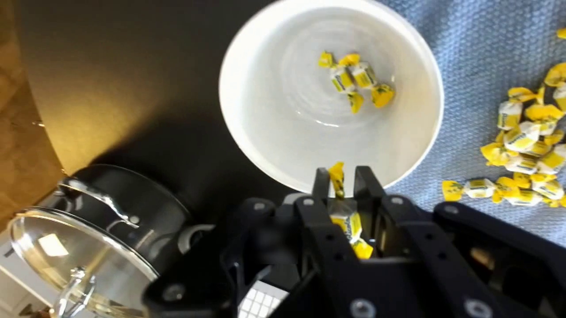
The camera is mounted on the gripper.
From the viewpoint of this photo, the white bowl at pixel [283, 145] is 29.6 cm away.
From the camera, point [338, 123] is more distant than point [174, 287] by 22.7 cm.
In this image, the depth of the blue towel at pixel [468, 58] is roughly 25.5 cm.
Looking at point [415, 96] and point [540, 209], what sits nearer the lens is point [415, 96].
A string stretched from the blue towel at pixel [468, 58] to the white bowl at pixel [283, 145] would measure 16.6 cm.
